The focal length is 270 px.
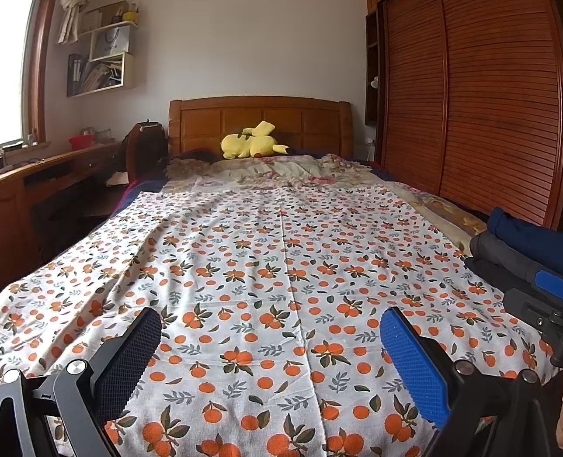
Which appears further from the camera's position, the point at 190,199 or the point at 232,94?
the point at 232,94

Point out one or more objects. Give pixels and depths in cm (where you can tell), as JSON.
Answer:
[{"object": "yellow plush toy", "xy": [252, 143], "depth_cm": 184.5}, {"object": "orange-print cloth", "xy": [262, 289], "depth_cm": 53.3}, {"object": "louvred wardrobe", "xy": [491, 94]}, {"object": "floral quilt", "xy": [273, 170], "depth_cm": 168.7}, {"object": "wooden headboard", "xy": [258, 119], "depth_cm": 198.2}]

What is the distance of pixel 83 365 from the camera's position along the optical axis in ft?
0.196

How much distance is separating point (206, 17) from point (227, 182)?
1.566 meters

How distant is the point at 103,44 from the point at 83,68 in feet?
0.838

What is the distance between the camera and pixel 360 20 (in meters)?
1.813

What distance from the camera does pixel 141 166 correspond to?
136.6 centimetres

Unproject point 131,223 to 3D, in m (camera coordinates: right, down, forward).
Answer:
(-0.551, -0.023, 0.882)

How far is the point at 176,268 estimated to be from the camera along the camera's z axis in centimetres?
58.6

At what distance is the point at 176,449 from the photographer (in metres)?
0.201

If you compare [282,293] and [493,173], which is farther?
[493,173]

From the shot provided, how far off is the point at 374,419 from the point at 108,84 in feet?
7.923

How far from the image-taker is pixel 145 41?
1646 mm

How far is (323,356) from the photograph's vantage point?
1.174 feet

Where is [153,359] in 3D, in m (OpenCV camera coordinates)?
(-0.184, 0.190, 0.326)

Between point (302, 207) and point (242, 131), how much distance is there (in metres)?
1.205

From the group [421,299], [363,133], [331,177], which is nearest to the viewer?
[421,299]

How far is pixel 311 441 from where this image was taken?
0.226m
